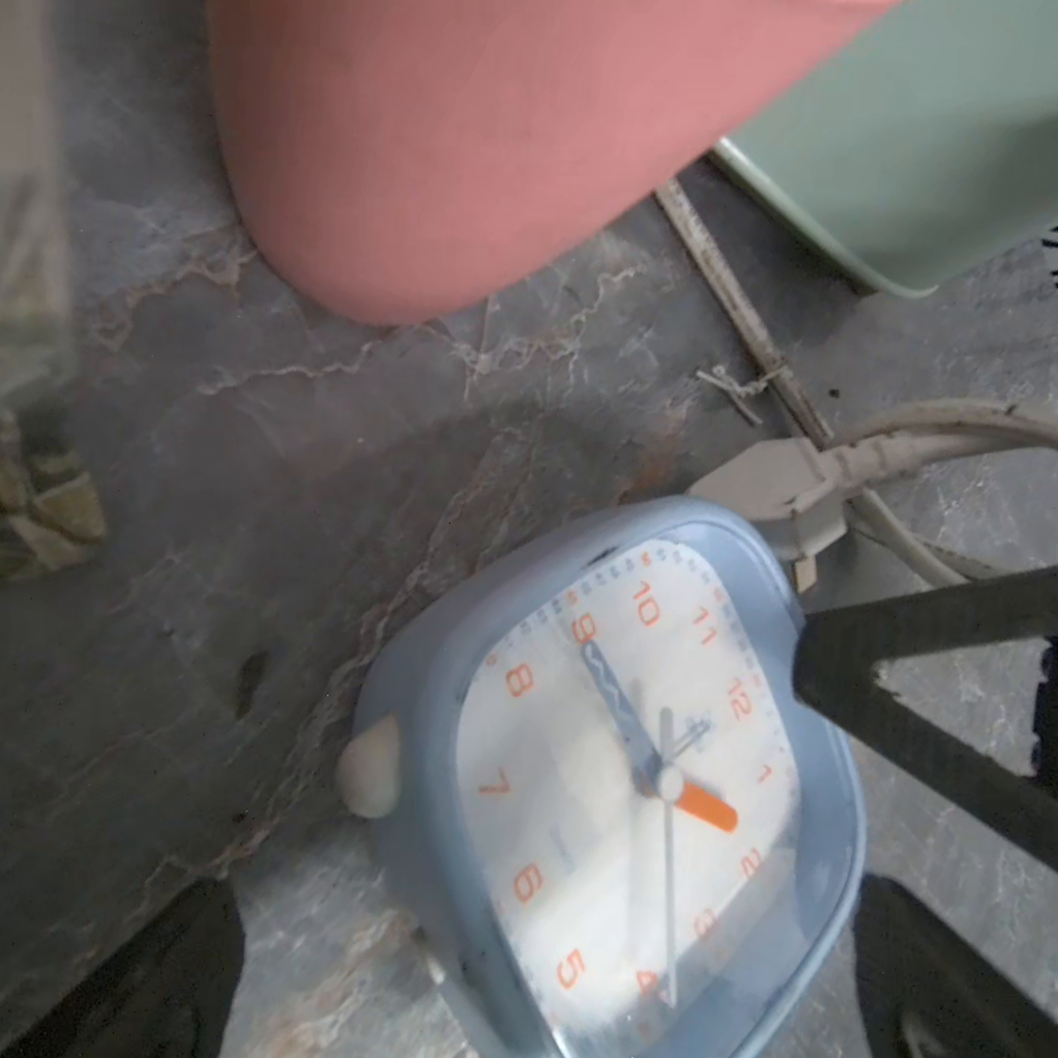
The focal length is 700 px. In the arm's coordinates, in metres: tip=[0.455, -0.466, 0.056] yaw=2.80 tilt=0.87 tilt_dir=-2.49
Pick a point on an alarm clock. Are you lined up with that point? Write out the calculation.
Alarm clock: at (592, 771)
Going straight down, the gripper lands at: (501, 879)
Gap right in the picture: about 0.023 m
Gap up in the picture: about 0.012 m
Picture right, in the arm's axes = (cos(yaw), sin(yaw)) = (cos(2.80), sin(2.80)) = (-0.942, 0.335)
Picture up, in the arm's axes = (-sin(yaw), cos(yaw)) = (-0.335, -0.942)
Move = gap right * picture right + gap up * picture up = 0.023 * (-0.942, 0.335) + 0.012 * (-0.335, -0.942) = (-0.026, -0.004) m
Goal = tip + move = (0.455, -0.466) + (-0.026, -0.004) = (0.429, -0.470) m
Distance to move = sqrt((-0.026)^2 + (-0.004)^2) = 0.026 m
Lined up (within 0.02 m)? 0.026 >= 0.02, so no
